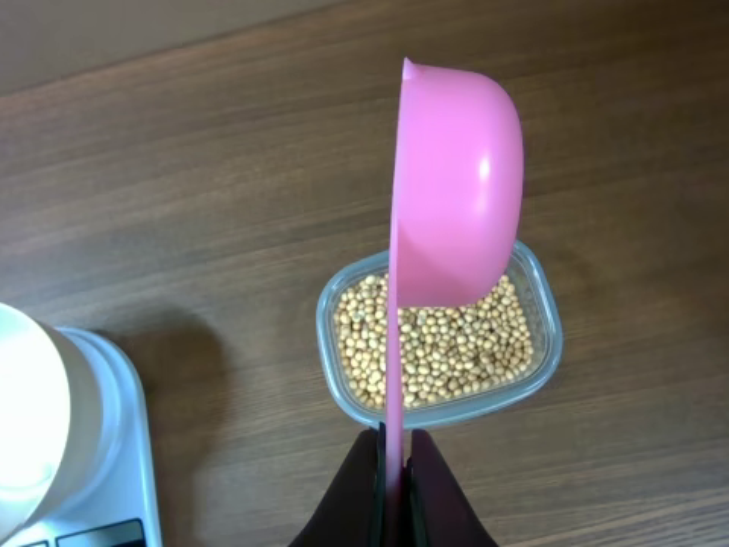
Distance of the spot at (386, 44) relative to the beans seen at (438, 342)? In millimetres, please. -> I get 301 millimetres.
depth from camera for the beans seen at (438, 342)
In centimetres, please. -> Around 34.7 centimetres.
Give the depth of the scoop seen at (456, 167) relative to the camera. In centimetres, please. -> About 10.3 centimetres from the camera.
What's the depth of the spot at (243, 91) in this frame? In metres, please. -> The camera is 0.482 metres from the spot at (243, 91).
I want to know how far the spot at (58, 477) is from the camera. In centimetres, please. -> It's about 31.2 centimetres away.
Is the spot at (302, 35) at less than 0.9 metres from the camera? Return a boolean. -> true
